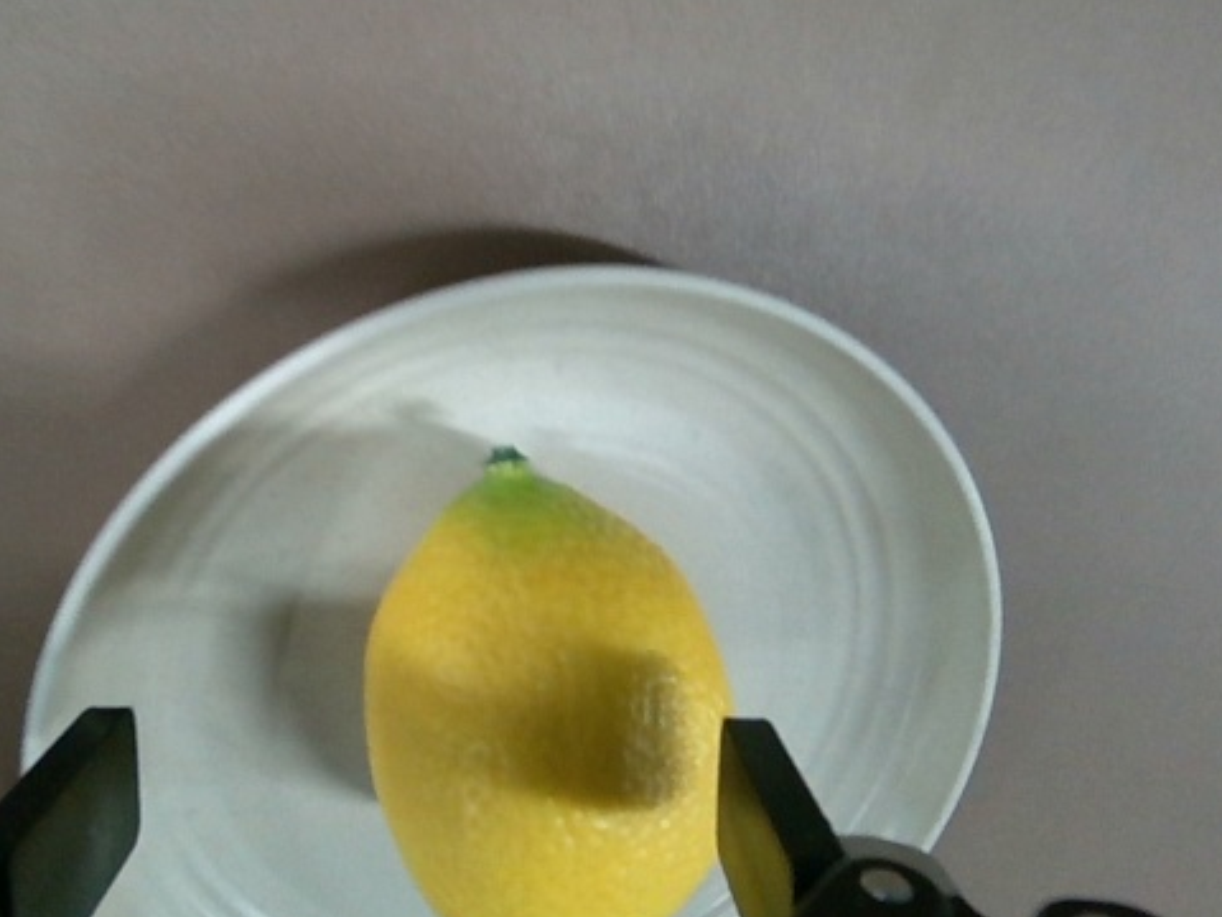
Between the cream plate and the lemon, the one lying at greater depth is the cream plate.
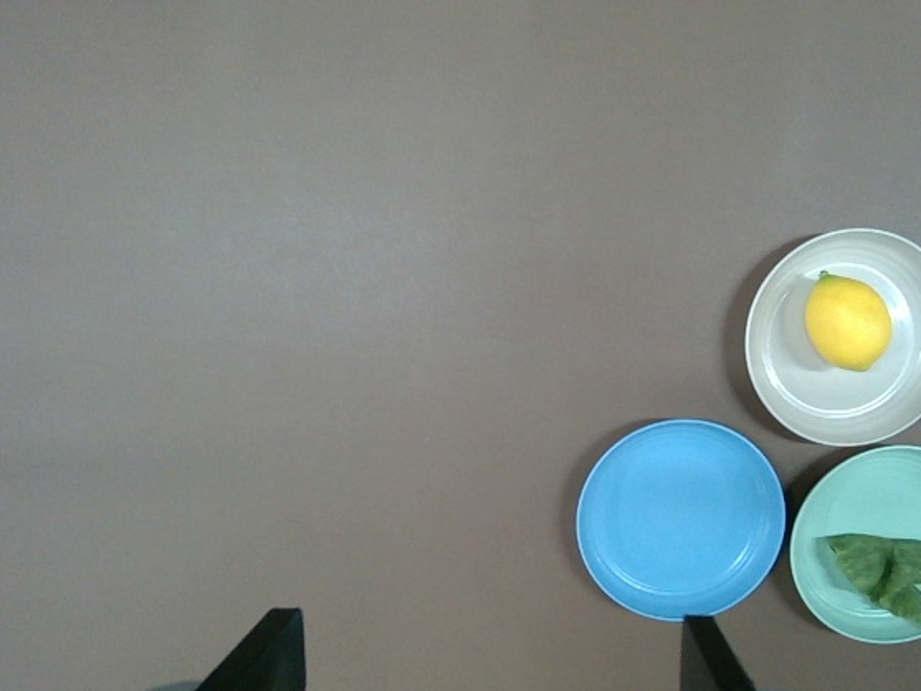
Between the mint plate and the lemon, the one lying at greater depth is the mint plate.
